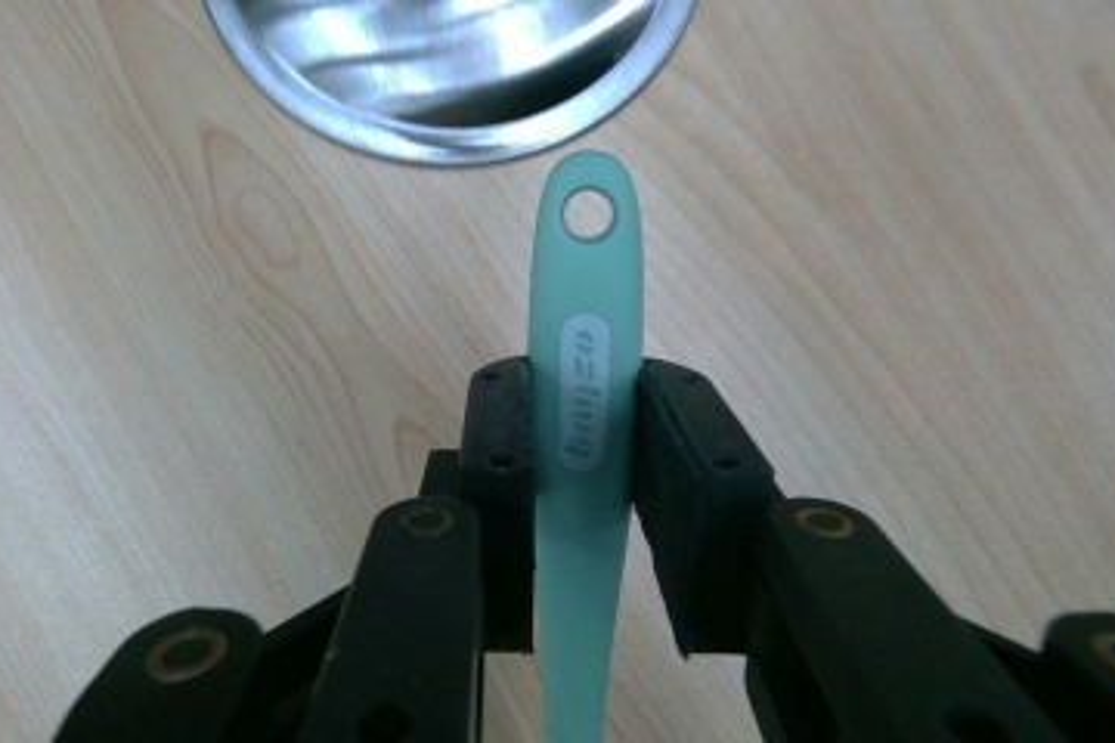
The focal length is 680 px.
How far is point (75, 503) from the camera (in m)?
0.18
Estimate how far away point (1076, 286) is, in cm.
19.1
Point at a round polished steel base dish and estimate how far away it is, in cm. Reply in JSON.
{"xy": [432, 82], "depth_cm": 18.6}
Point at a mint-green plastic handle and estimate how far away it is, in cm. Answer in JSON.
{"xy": [586, 270], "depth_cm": 9.3}
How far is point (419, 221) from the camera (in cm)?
18.9
